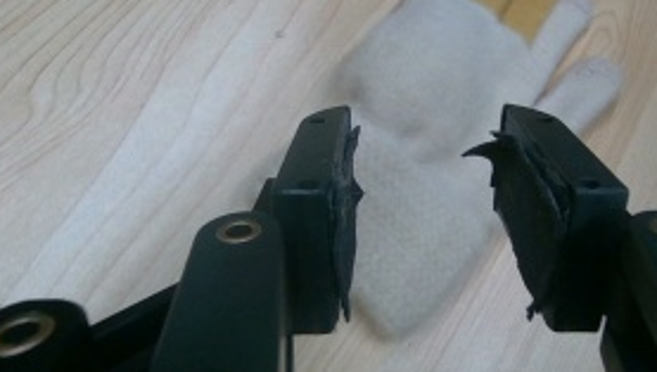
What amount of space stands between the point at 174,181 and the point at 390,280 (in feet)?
0.274

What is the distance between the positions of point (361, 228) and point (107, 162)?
9.2 centimetres

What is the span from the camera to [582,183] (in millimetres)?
75

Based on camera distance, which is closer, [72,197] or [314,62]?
[72,197]

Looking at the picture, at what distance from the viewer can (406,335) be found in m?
0.178

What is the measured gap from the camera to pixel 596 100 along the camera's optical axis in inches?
8.61

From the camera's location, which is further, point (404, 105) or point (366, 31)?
point (366, 31)

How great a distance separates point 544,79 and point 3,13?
0.222m

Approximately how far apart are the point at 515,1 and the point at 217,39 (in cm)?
13.4

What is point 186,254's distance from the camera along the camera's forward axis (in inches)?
7.10

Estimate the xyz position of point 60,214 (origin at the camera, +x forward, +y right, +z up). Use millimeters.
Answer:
(182, -87, -9)

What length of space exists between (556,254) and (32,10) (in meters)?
0.215

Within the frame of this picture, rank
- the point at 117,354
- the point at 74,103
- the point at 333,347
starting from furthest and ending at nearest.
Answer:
the point at 74,103
the point at 333,347
the point at 117,354

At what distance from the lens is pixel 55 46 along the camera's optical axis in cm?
20.5

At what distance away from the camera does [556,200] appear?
0.079 metres

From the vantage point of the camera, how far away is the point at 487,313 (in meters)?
0.184

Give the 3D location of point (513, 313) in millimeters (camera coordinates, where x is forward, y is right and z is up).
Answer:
(185, 68, -47)

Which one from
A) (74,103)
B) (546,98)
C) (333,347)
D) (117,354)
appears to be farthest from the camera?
(546,98)

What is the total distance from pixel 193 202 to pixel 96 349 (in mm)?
121

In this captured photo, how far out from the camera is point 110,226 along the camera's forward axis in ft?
0.596

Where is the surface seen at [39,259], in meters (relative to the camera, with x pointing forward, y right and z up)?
(0.175, -0.090, -0.023)

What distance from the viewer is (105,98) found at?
7.84 inches

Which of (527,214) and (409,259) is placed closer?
(527,214)
